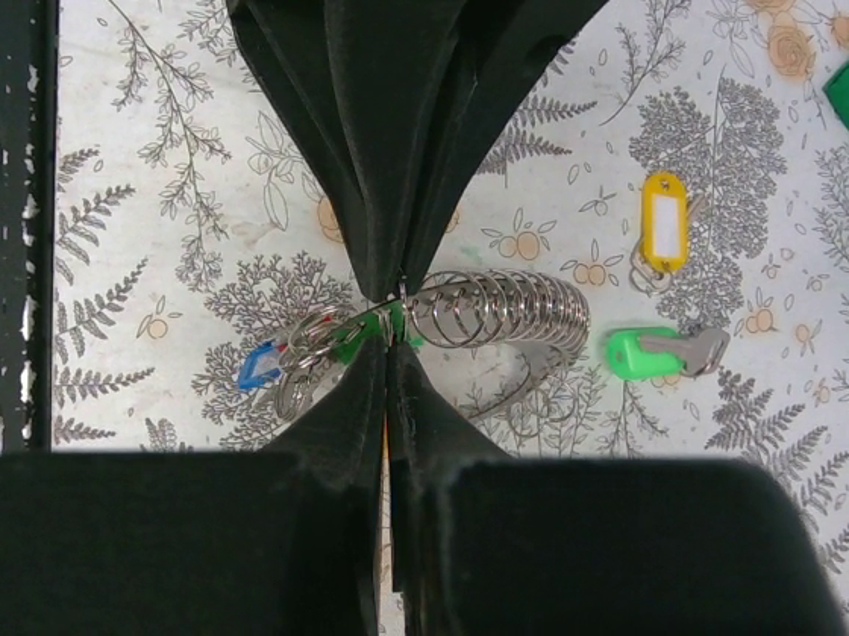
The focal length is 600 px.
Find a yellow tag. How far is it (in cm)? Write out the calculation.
Location: (663, 196)
Endpoints: (664, 173), (664, 271)
Apparent size = 271 - 173 = 98 px
Physical size: about 4.7 cm
Distance = focal length * physical size / apparent size = 600 * 4.7 / 98 = 28.8 cm
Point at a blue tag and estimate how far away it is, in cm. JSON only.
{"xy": [255, 377], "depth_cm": 22.7}
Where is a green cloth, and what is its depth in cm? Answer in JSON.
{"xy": [848, 90], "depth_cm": 30.2}
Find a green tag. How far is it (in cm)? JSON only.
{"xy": [632, 364], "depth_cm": 26.1}
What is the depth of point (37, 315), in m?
0.222
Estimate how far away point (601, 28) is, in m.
0.279
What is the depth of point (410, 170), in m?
0.116
